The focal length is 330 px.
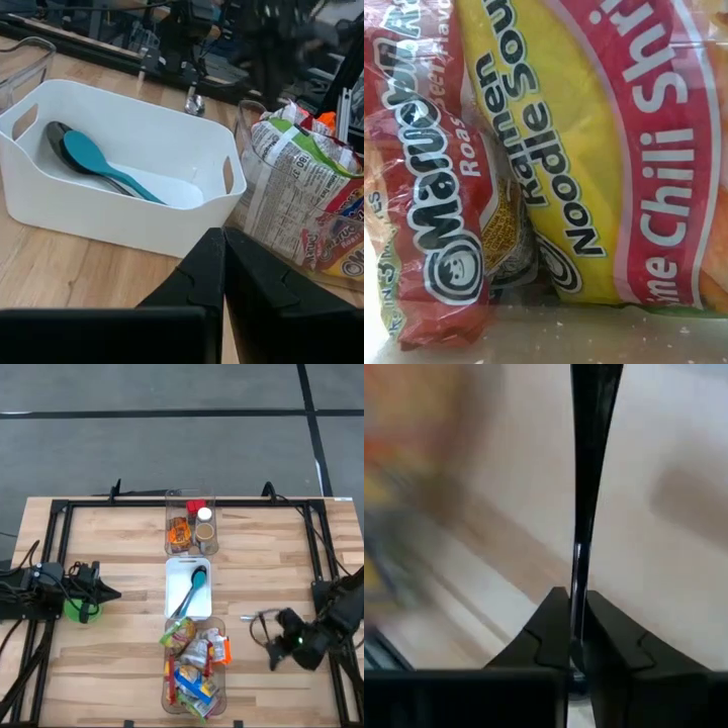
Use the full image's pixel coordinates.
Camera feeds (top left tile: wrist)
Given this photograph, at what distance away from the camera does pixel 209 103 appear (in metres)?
0.701

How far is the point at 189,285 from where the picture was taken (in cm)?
6.6

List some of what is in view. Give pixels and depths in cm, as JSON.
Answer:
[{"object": "teal spoon", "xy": [98, 165], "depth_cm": 35.4}]

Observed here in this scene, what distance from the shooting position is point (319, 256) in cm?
30.4

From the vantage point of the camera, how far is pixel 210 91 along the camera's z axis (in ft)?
2.385

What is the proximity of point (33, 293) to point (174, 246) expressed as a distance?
0.380ft

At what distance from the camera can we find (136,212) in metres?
0.268

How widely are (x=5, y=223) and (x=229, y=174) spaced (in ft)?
0.663

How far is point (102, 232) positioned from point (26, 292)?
0.246 feet

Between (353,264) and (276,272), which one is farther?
(353,264)

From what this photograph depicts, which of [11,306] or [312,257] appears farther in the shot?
[312,257]

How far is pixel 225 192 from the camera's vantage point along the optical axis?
12.33 inches

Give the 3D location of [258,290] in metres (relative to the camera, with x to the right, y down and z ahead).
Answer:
(0.016, 0.022, 0.066)

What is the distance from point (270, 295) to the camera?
0.202 feet

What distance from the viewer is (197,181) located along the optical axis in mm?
400

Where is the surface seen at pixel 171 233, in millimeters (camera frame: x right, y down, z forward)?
(-9, 44, 281)

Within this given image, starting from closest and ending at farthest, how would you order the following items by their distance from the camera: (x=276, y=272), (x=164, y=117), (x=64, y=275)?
(x=276, y=272) → (x=64, y=275) → (x=164, y=117)

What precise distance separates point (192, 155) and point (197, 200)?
0.053 m
